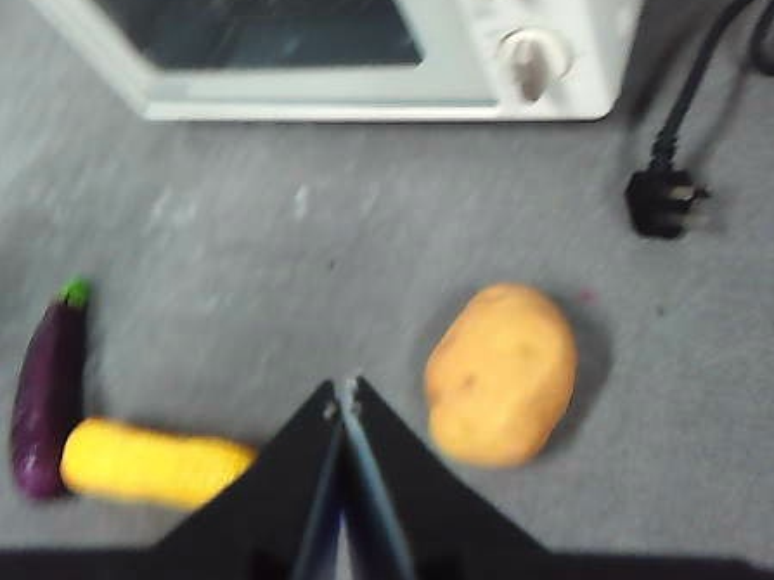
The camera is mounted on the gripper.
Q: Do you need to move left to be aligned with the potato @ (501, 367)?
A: no
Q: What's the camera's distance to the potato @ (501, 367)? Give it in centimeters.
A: approximately 35.2 centimetres
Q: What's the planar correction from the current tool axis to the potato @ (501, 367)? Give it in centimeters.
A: right by 7.1 centimetres and down by 10.5 centimetres
